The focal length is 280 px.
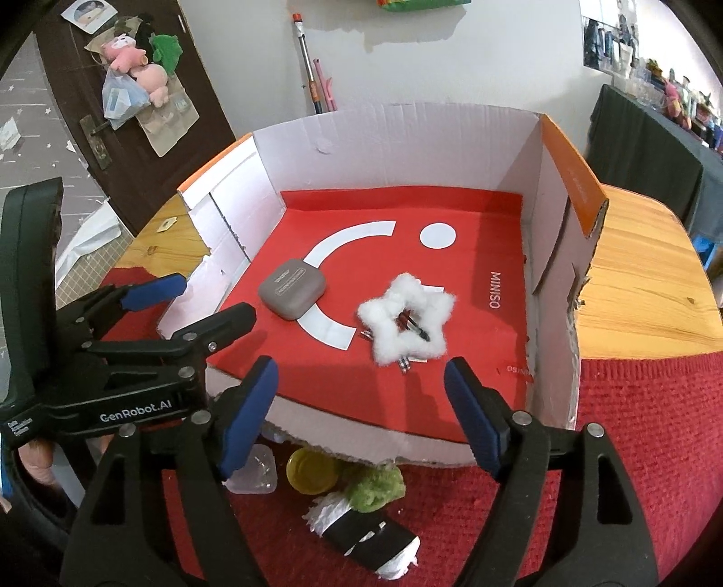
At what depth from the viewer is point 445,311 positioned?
0.566 feet

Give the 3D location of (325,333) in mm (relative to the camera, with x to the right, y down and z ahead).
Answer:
(-25, 33, 201)

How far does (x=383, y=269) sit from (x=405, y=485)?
163mm

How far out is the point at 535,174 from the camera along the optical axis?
0.183 meters

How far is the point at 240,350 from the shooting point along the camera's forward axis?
0.206 m

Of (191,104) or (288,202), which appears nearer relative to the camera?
(288,202)

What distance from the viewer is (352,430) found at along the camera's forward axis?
0.136m

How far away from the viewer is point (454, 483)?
0.399ft

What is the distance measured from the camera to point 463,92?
2.828 ft

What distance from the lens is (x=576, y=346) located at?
0.101 metres

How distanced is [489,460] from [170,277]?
0.744 ft

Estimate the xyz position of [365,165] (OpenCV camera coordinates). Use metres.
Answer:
(0.007, -0.117, 0.248)

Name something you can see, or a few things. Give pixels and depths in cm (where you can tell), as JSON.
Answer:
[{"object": "knitted red cloth", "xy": [633, 429]}, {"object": "fluffy white star clip", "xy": [407, 319], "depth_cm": 18.2}, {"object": "clear plastic tub", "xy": [255, 474]}, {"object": "yellow cap", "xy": [312, 472], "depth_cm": 13.7}, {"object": "green pompom", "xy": [377, 488], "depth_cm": 10.8}]

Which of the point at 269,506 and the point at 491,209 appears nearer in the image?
the point at 269,506

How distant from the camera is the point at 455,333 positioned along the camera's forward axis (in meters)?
0.176

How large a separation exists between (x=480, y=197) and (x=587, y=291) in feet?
0.421

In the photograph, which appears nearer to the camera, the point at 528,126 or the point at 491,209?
the point at 528,126

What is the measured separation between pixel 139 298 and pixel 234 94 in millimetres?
1495
